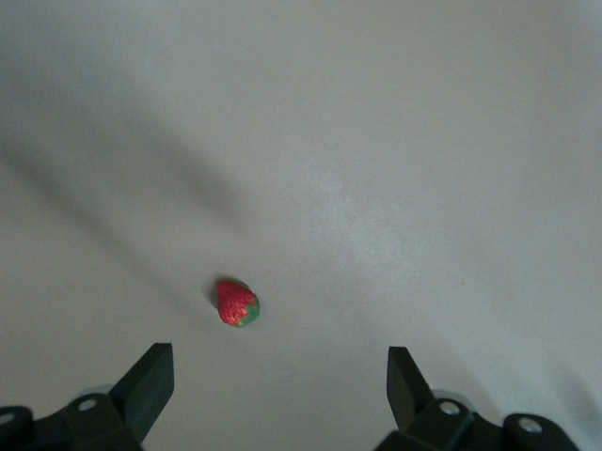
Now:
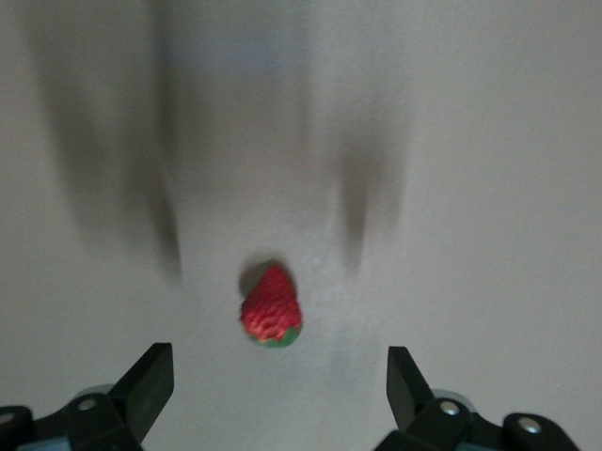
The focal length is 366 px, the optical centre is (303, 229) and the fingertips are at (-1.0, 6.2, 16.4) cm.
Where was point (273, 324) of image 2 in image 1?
[238, 309]
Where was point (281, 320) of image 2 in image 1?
[240, 304]
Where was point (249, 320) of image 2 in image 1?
[225, 315]
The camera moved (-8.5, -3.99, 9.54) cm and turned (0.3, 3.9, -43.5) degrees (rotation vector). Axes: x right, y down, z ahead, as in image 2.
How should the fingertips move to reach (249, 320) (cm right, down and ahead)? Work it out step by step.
In image 1: (225, 315)
Lens distortion: small
With the camera's turn undone = (225, 315) rotated by (-0.3, -3.9, 43.5) degrees = (161, 230)
Shift in y = 230 − 320 = -90 px
Pixels from centre = 230 − 229 = 1 px
Depth = (focal length × move down − pixels from centre × move ahead) / shift = (366 × (-3.99) − 1 × 9.54) / (-90) = (-1460.34 − 9.54) / (-90) = -1469.88 / (-90) = 16.3 cm
Right of the camera = (x − centre x) × depth / focal length = (249 − 303) × 16.3 / 366 = -2.4 cm
Down from the camera = (y − centre y) × depth / focal length = (320 − 229) × 16.3 / 366 = 4.1 cm
Offset = (right, down, depth) − fingertips = (-2.4, 4.1, 16.3) − (-1.0, 6.2, 16.4) = (-1.4, -2.1, -0.1) cm
Between the fingers? no
